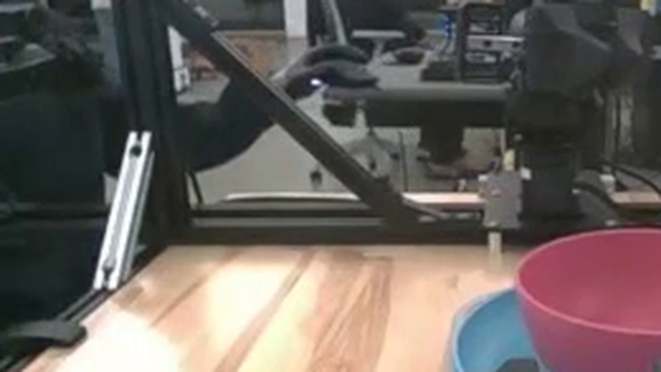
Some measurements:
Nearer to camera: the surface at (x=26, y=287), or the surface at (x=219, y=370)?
The surface at (x=219, y=370).

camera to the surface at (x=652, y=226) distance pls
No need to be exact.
Approximately 0.75 m.

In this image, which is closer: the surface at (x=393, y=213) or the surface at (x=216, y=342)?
The surface at (x=216, y=342).

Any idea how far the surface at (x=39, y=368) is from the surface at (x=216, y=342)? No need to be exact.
Approximately 0.11 m.

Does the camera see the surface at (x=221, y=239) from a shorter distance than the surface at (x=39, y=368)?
Nope.

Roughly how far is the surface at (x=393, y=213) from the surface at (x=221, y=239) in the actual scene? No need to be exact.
Approximately 0.17 m.

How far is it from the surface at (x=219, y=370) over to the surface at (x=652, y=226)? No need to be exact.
Approximately 0.43 m.

